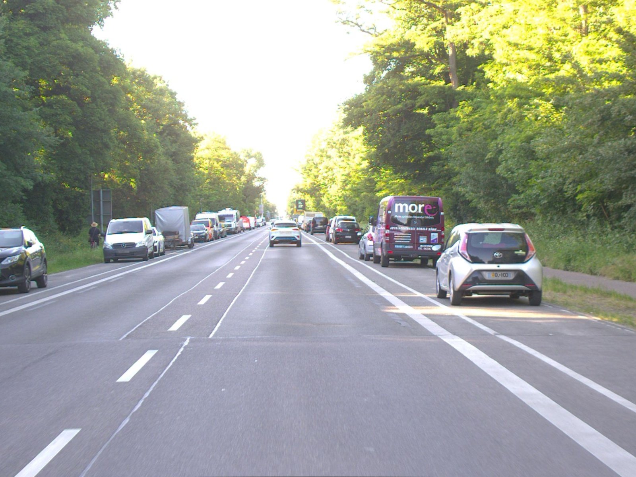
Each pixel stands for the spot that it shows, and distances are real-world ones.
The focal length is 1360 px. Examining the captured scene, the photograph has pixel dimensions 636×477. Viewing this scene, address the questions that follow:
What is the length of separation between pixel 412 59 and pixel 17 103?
2567 cm

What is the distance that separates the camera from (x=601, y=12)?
47.8m

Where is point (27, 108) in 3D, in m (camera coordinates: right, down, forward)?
(-13.63, -6.04, 63.65)

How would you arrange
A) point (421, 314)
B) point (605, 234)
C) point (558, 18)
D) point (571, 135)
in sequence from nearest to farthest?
point (421, 314), point (571, 135), point (605, 234), point (558, 18)

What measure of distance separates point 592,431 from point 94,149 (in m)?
67.2

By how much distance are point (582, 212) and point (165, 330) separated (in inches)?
1194

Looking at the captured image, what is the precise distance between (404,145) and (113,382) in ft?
219

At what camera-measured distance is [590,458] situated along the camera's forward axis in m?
8.77

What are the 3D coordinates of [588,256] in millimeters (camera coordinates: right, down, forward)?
(8018, 529, 40401)

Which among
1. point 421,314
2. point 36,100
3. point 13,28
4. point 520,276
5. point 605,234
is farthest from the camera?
point 36,100

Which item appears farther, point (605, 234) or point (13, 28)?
point (13, 28)

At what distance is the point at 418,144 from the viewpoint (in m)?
78.2

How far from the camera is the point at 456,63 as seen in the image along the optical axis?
250 ft

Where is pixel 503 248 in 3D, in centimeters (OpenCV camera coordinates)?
(328, 17, 2412)

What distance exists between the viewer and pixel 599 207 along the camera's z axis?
139 feet

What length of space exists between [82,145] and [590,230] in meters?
38.0

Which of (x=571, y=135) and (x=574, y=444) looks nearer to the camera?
(x=574, y=444)

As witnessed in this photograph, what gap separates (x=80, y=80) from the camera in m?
73.5

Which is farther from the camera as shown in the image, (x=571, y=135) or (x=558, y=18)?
(x=558, y=18)

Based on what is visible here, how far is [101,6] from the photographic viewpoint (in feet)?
251

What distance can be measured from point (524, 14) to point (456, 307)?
2578 centimetres

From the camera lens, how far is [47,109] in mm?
72181

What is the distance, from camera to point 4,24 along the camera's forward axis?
63.9 m
